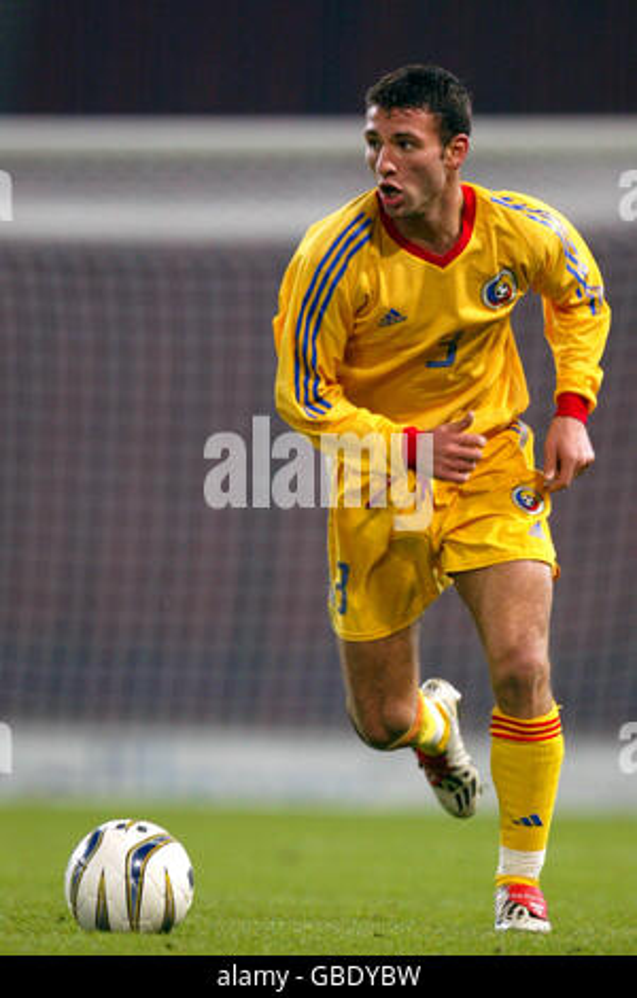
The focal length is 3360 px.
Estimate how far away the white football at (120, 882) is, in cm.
864.8
